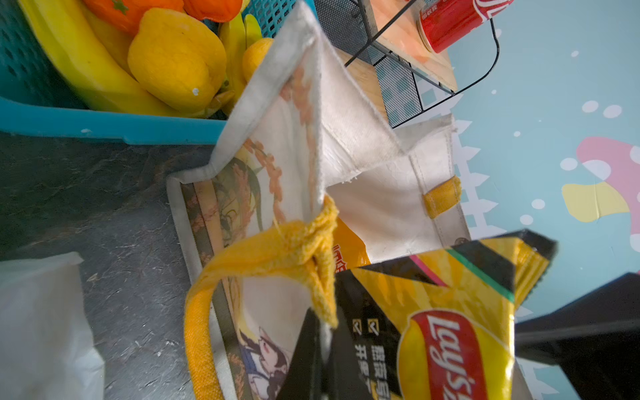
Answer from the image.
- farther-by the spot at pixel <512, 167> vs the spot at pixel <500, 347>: 15.6 inches
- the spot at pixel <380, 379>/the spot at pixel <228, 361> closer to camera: the spot at pixel <380, 379>
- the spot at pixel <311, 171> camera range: 3.2 inches
